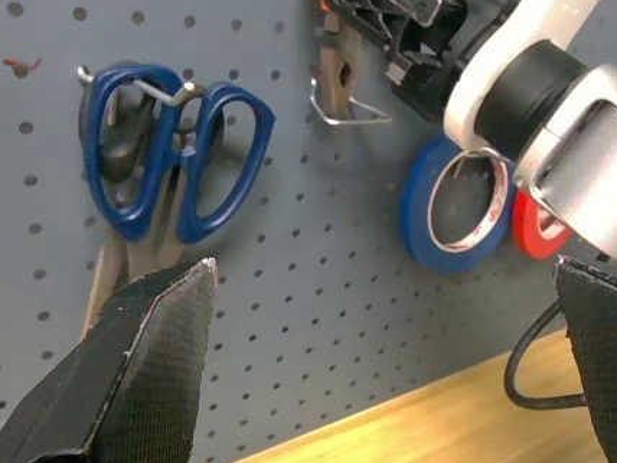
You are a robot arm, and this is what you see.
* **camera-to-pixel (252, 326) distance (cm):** 39.4
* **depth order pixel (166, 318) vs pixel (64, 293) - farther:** pixel (64, 293)
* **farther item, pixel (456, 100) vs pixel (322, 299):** pixel (322, 299)
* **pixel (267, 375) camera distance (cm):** 42.5
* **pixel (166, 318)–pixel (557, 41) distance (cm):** 20.8
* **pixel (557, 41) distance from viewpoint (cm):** 22.5
